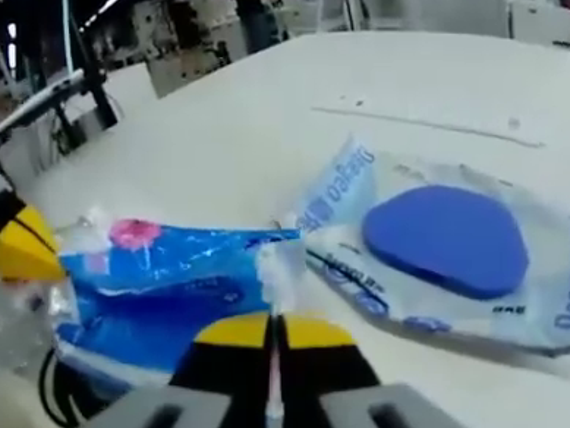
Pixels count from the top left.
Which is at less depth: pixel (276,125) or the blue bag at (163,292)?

The blue bag at (163,292)

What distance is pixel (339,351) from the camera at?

About 9.3 cm

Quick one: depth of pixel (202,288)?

About 14.4 cm

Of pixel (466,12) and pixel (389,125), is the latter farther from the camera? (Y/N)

N

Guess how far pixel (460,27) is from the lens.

About 82.6 cm

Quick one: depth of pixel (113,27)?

About 412.5 cm

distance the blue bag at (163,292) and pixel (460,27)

About 120.5 cm

